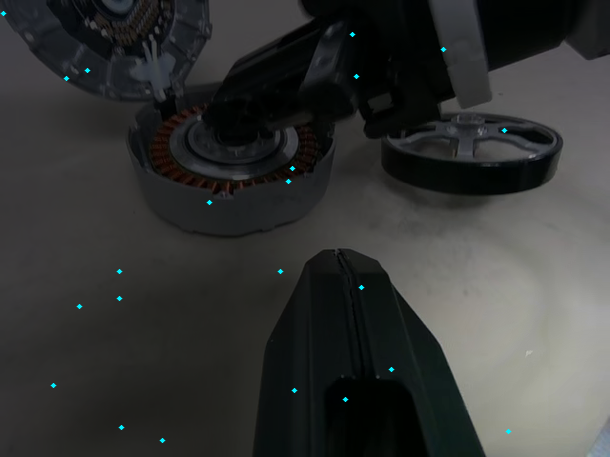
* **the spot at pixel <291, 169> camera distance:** 16.3 centimetres.
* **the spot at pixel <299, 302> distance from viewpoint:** 7.4 centimetres.
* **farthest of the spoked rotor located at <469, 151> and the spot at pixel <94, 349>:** The spoked rotor located at <469, 151>.
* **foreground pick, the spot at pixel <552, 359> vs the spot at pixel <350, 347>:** The spot at pixel <350, 347>.
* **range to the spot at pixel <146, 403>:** 11.3 centimetres.
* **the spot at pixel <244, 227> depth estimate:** 15.8 centimetres.
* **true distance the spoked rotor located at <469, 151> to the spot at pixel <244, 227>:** 11.0 centimetres.
